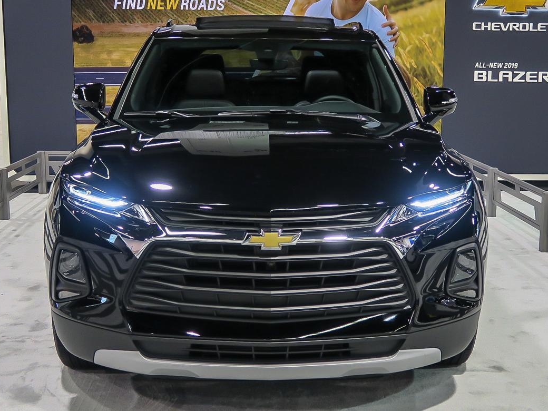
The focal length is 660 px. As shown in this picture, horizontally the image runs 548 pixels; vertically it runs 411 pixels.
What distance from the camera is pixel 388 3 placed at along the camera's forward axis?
298 inches

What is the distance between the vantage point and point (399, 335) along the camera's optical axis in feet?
7.18

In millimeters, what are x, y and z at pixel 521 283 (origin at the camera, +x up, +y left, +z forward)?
(-500, -1594, 4275)

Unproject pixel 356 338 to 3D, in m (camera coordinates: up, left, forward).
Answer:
(-0.43, -0.27, 2.15)

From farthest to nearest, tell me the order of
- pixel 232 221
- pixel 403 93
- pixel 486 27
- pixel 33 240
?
pixel 486 27, pixel 33 240, pixel 403 93, pixel 232 221

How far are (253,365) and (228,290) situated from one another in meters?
0.27

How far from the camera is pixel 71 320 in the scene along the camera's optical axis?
2239mm

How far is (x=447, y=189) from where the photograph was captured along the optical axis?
7.62 ft

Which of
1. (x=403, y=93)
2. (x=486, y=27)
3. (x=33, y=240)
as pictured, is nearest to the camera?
(x=403, y=93)

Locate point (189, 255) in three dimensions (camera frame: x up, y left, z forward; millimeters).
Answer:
(-156, 265, 2068)

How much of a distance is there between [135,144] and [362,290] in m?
1.03

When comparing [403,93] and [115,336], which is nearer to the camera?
[115,336]

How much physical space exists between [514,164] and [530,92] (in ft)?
2.83

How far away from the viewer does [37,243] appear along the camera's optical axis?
205 inches

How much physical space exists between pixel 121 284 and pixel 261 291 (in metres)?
0.45

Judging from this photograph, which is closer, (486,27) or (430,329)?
(430,329)

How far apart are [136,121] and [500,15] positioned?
19.6ft

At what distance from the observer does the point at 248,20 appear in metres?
3.55

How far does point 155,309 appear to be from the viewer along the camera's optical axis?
83.4 inches

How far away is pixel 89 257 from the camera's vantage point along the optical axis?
2.15 m

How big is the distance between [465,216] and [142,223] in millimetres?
1104

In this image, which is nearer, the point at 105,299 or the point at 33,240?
the point at 105,299

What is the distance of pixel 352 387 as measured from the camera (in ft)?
9.07
